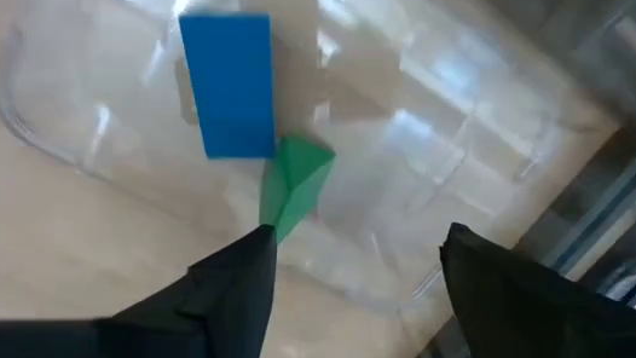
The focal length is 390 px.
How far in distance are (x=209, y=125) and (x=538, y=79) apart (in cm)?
15.5

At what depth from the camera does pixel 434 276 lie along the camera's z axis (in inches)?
8.87

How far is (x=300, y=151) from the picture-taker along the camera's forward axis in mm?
173

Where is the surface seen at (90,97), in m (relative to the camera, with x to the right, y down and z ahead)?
(-0.096, -0.035, 0.166)

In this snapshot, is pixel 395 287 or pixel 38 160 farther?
pixel 395 287

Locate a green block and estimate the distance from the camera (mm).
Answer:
(293, 183), 154 mm

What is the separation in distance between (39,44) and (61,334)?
0.539 feet

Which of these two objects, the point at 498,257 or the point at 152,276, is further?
the point at 152,276

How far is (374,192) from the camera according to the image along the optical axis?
200 millimetres

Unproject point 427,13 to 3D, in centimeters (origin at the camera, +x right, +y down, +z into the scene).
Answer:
(4.8, -7.2, 16.8)

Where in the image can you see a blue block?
(229, 84)

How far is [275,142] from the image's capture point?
165mm

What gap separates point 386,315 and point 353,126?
118mm

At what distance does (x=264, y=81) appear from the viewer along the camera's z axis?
0.148 meters

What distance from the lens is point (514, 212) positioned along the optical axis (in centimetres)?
21.4

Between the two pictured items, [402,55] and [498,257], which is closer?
[498,257]

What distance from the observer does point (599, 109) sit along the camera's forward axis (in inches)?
7.65

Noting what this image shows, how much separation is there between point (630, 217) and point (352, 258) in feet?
0.513

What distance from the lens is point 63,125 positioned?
6.65 inches
